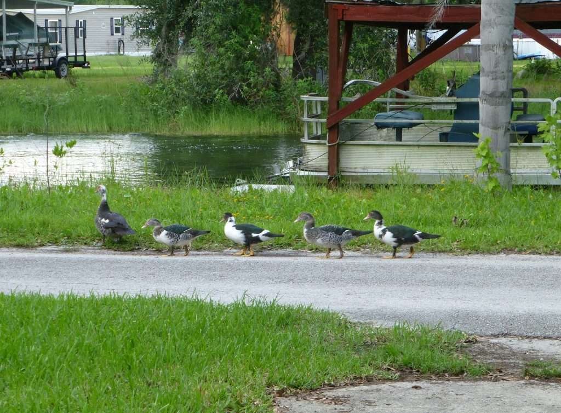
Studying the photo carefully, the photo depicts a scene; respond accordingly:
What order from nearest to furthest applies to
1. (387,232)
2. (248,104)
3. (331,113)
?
(387,232)
(331,113)
(248,104)

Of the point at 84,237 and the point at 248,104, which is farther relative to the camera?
the point at 248,104

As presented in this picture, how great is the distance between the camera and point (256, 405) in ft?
34.2

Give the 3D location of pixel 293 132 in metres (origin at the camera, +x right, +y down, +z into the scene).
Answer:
(0.43, -2.47, 54.69)

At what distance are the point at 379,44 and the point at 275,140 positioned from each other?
24.2ft

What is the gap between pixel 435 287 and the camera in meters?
16.5

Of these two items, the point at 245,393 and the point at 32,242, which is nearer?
the point at 245,393

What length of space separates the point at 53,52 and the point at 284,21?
23498 mm

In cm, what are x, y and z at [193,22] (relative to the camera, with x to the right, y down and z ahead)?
(-313, -658, 5834)

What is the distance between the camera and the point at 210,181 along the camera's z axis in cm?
3569

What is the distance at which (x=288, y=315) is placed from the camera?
45.0ft

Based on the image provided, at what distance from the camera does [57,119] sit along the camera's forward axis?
178 ft

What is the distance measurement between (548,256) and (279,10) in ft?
127

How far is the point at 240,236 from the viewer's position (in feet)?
64.2

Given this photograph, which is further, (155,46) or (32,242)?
(155,46)

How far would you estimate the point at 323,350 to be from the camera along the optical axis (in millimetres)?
12445

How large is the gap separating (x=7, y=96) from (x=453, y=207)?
35994 millimetres

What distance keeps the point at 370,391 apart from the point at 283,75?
1812 inches

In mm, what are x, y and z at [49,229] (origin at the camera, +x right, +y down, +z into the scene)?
(-3139, 309, 22141)

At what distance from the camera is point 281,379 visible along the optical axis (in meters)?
11.3

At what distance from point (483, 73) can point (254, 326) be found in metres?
13.7

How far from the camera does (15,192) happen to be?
2667cm

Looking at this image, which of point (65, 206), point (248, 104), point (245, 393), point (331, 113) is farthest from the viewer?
point (248, 104)
